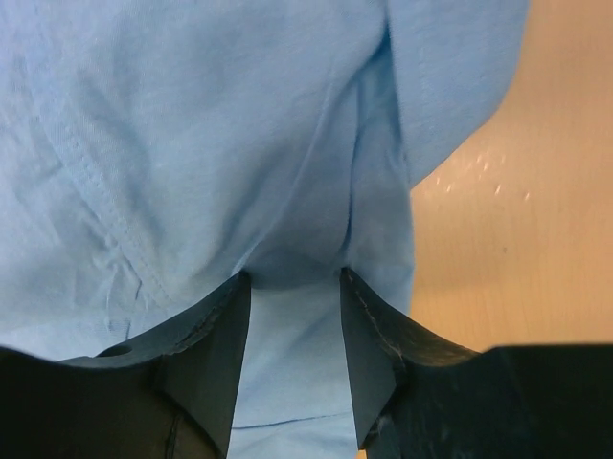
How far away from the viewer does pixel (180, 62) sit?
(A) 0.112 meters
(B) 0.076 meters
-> (A)
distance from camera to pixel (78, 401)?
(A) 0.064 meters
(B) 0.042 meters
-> (B)
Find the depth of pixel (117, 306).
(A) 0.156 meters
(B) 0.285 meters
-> (A)
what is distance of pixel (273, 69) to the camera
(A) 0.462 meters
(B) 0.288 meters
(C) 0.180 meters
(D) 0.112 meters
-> (D)
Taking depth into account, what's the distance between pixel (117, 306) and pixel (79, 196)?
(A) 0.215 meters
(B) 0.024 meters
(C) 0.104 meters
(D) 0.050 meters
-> (D)
